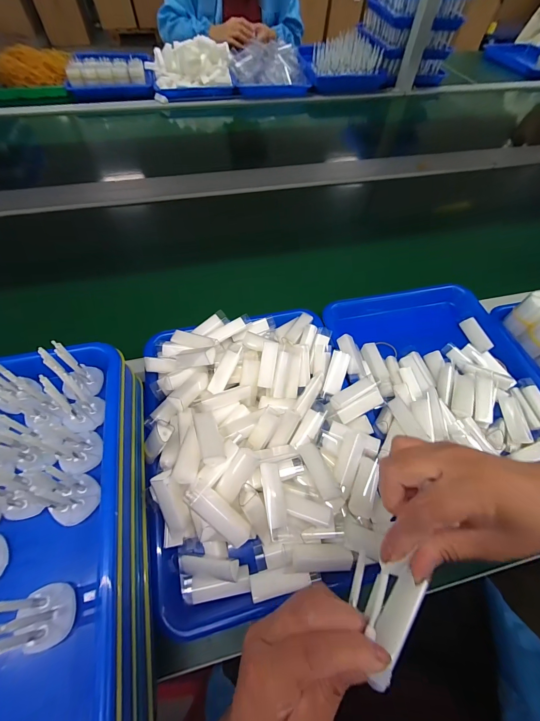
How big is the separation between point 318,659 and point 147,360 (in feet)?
1.046

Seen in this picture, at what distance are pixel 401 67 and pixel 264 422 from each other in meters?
1.237

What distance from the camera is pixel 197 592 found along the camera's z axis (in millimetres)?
283

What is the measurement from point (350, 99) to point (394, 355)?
3.322 ft

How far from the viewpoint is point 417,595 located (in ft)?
0.644

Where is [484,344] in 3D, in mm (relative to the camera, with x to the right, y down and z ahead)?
(313, -24, 444)

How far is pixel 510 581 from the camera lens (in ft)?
1.753

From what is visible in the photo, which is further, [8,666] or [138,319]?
[138,319]

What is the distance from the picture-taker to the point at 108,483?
0.799 feet

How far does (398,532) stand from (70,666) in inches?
9.26

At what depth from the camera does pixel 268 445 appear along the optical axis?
0.336 metres

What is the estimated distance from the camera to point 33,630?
19.5cm

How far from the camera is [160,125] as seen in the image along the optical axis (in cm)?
106.9

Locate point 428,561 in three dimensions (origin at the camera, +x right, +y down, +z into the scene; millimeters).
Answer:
(98, 124, 188)

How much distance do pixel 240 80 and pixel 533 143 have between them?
1707 millimetres

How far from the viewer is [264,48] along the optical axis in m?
0.939

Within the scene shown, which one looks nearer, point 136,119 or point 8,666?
point 8,666

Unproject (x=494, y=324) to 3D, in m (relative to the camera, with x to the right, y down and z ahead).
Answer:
(0.332, -0.053, 0.450)

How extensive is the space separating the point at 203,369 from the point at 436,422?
0.279m

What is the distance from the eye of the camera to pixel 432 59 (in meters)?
1.003

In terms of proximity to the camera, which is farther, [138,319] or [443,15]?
[138,319]

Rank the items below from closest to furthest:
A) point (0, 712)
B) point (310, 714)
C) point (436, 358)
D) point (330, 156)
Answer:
point (310, 714) < point (0, 712) < point (436, 358) < point (330, 156)

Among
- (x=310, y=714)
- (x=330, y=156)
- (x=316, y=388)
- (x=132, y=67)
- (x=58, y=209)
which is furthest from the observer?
(x=330, y=156)
